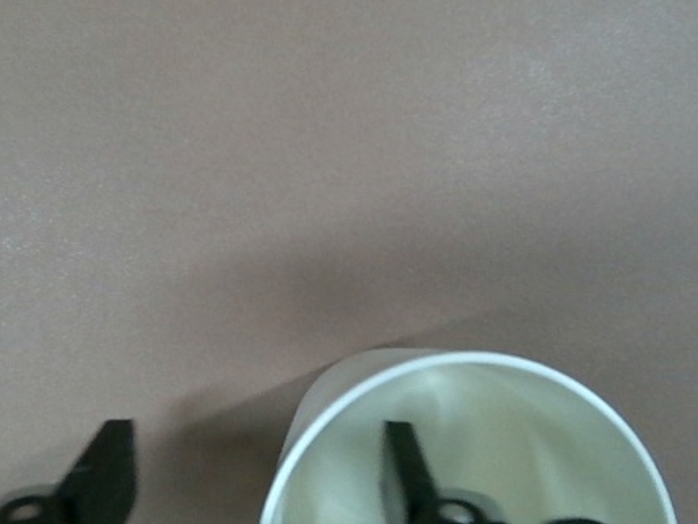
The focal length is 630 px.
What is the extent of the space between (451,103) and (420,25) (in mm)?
27

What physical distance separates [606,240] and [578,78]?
5.4cm

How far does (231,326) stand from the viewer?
0.629 feet

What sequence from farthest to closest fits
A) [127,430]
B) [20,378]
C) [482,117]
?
[482,117] → [20,378] → [127,430]

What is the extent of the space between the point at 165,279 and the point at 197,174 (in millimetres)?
33

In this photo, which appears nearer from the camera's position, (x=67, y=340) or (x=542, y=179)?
(x=67, y=340)

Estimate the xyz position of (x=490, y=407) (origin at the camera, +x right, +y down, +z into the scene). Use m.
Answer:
(0.041, 0.042, 0.189)

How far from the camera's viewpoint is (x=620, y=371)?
213mm

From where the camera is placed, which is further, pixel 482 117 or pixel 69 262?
pixel 482 117

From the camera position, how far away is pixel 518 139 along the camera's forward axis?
0.21 metres

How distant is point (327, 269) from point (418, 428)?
0.06m

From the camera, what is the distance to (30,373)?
0.18 metres

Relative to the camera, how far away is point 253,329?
0.19m

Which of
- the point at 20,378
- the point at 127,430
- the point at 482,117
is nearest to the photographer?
the point at 127,430

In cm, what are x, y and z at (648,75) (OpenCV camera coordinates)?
(10.0, -6.3, 21.7)

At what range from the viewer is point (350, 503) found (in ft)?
0.63

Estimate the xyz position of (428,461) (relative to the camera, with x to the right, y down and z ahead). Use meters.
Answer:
(0.024, 0.060, 0.196)

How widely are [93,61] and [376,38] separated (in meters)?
0.09

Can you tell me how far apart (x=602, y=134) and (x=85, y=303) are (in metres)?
0.17

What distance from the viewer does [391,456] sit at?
5.70 inches

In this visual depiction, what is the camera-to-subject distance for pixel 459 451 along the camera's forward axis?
0.20 metres

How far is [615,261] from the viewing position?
0.700 ft

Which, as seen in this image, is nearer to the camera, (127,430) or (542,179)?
(127,430)
